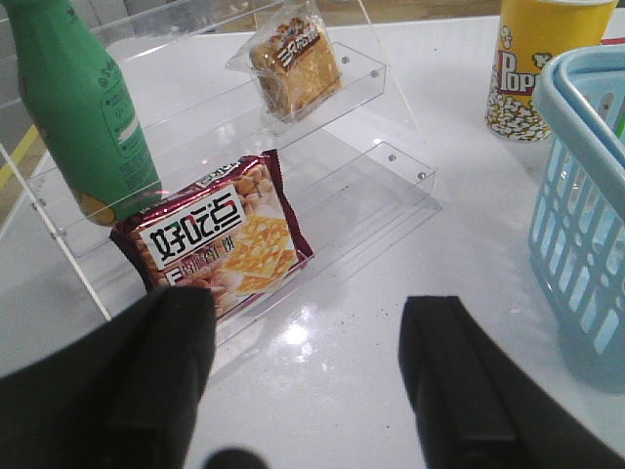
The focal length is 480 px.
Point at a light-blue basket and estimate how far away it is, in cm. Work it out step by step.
Location: (586, 245)
Endpoints: (576, 50), (576, 361)
Span in the image = 361 - 50 = 311 px
Real span ~ 24.5 cm
Distance = focal length * real span / span in the image = 480 * 24.5 / 311 = 37.8 cm
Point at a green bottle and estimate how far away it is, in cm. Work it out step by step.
Location: (79, 108)
Endpoints: (34, 123), (123, 79)
Span in the image = sqrt((123 - 34)**2 + (123 - 79)**2) = 99 px
Real span ~ 6.4 cm
Distance = focal length * real span / span in the image = 480 * 6.4 / 99 = 31.0 cm
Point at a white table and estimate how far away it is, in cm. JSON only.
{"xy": [332, 362], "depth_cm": 40.0}
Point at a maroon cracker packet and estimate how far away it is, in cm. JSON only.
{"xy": [220, 239], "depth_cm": 38.2}
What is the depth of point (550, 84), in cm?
34.1
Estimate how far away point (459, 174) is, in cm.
55.9
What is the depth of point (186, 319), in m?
0.098
